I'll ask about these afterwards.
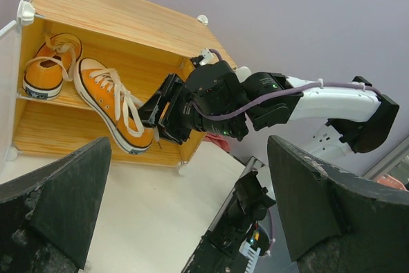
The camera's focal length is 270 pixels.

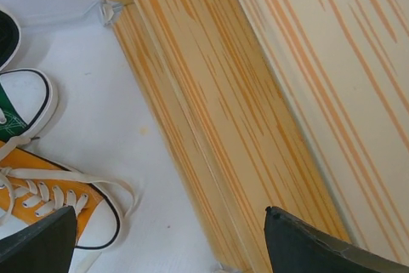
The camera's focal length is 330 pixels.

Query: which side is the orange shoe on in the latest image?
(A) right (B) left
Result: B
